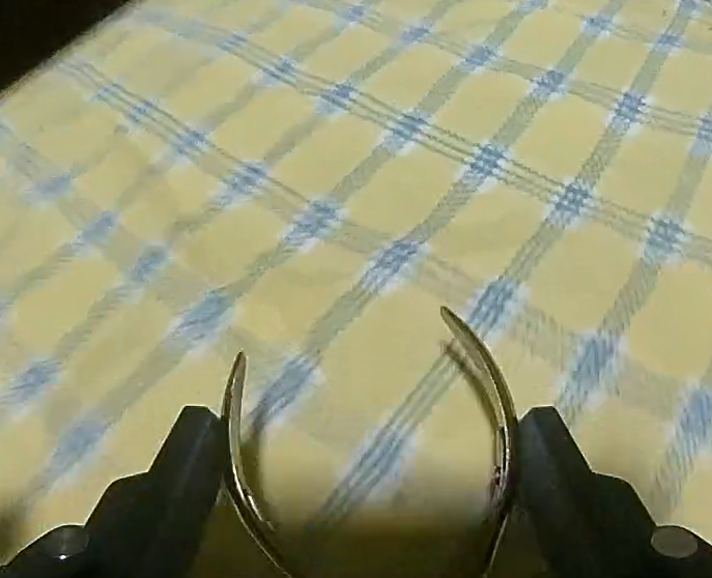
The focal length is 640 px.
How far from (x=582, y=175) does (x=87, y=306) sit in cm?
14.7

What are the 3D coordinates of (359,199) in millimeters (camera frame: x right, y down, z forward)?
(1, -26, 182)

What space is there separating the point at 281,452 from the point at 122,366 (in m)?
0.05

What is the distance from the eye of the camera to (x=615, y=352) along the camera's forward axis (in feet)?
0.47

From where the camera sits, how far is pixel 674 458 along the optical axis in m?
0.13

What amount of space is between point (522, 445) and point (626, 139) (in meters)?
0.12

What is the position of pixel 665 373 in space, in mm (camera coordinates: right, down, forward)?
(73, 21, 138)

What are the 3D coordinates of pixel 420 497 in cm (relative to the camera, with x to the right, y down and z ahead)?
(1.3, 4.4, 13.0)

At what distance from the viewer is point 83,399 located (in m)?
0.15

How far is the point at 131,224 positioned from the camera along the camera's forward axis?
18.6 centimetres

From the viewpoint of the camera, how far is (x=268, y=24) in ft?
0.81

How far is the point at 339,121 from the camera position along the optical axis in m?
0.20

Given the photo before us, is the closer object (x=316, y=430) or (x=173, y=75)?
(x=316, y=430)

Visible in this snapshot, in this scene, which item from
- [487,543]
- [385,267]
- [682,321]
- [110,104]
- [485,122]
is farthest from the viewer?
[110,104]

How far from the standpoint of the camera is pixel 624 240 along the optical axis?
0.16m

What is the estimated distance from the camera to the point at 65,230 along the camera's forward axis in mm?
188

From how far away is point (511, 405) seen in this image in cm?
13.6

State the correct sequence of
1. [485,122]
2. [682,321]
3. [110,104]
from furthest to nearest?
[110,104], [485,122], [682,321]

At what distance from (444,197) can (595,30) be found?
108mm

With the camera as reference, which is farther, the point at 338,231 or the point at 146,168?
the point at 146,168

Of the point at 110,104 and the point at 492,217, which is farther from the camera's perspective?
the point at 110,104

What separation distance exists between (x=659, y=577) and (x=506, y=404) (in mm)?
66

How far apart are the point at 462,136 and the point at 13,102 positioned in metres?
0.19
